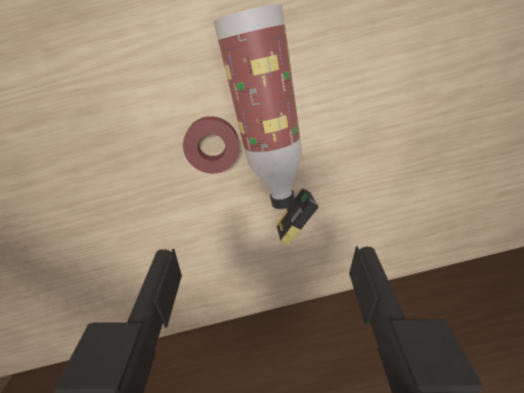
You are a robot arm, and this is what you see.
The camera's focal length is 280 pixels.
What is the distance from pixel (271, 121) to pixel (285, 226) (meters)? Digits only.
0.15
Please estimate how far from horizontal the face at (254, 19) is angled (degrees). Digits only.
4
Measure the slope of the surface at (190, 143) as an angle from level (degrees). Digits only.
0
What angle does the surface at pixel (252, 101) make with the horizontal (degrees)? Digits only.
25
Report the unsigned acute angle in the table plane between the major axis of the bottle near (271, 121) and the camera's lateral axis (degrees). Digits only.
79
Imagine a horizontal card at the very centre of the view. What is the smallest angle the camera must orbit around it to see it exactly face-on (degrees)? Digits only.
29
